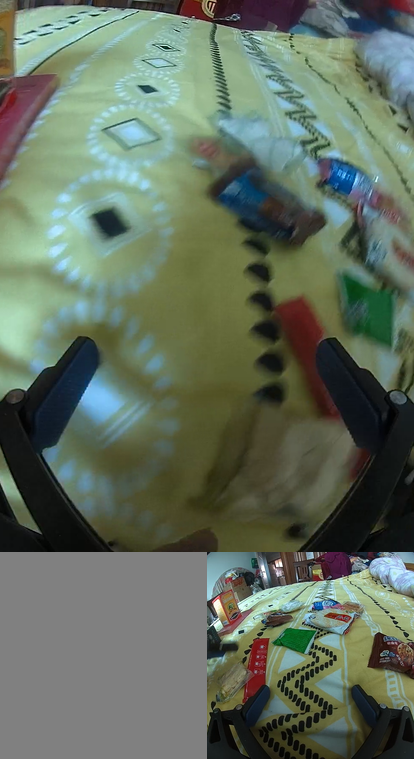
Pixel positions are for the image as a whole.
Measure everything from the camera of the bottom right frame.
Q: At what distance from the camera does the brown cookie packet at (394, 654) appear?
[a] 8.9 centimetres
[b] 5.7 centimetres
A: a
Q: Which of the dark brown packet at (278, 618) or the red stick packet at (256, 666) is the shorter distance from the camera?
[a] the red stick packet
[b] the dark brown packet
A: a
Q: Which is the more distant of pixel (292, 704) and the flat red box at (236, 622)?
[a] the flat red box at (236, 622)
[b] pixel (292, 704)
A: a
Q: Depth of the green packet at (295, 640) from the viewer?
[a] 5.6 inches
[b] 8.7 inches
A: a
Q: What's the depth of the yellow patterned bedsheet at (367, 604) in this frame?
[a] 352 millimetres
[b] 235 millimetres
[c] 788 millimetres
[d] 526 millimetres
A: b
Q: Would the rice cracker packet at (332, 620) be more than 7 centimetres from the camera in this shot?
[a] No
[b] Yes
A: b
